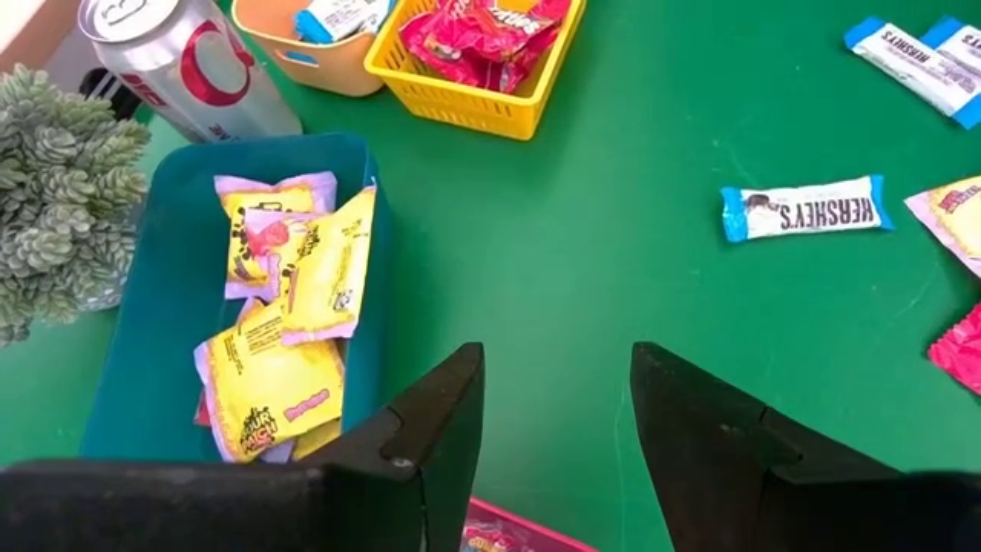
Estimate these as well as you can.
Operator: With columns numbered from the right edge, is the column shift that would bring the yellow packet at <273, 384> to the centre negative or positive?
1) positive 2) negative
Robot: 2
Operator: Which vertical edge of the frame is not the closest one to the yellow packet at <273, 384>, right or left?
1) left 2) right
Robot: 2
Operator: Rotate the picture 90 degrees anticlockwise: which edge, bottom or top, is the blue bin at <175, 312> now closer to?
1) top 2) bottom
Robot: 2
